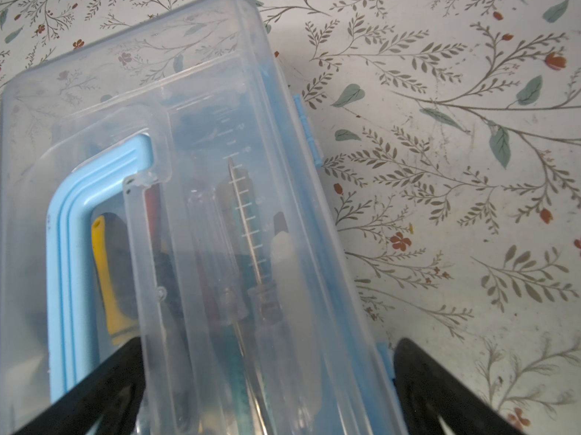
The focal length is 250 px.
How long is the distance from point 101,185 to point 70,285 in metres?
0.043

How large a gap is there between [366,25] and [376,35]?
1.5cm

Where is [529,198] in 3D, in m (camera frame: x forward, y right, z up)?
(0.208, 0.185, 0.014)

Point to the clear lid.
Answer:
(199, 91)

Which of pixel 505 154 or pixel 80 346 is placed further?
pixel 505 154

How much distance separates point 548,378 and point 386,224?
13.8 cm

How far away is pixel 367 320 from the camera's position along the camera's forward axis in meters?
0.198

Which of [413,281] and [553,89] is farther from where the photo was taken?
[553,89]

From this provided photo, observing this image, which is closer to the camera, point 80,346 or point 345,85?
point 80,346

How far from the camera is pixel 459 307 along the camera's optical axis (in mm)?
196

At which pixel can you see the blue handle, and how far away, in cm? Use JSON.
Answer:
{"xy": [71, 263], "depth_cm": 10.1}

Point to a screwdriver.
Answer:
[267, 313]

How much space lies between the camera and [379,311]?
198 millimetres

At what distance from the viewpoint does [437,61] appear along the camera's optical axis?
23.8cm

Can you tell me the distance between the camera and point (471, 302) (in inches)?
7.72

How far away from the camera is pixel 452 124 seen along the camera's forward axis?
0.225m

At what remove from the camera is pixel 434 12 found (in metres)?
0.248

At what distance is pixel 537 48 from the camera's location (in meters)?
0.232

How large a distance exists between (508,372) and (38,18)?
0.603m

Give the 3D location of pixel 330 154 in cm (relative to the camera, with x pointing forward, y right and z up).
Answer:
(22.7, 3.5, 5.4)
